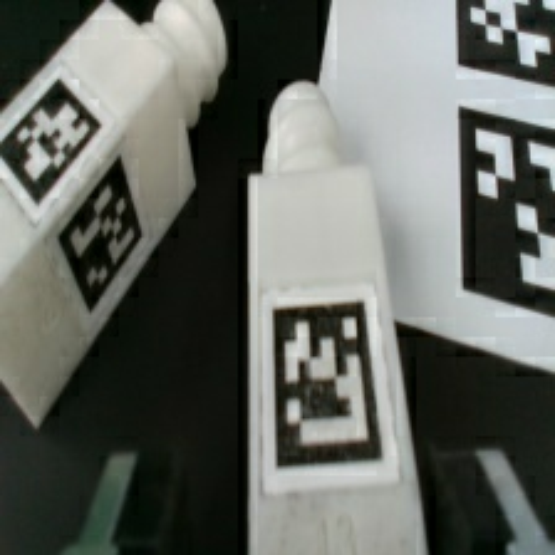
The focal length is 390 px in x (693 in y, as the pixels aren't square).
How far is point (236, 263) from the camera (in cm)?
12.6
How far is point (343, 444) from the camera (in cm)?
7.4
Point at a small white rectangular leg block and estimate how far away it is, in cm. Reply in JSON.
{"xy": [333, 462], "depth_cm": 7.3}
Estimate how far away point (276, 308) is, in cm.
8.5
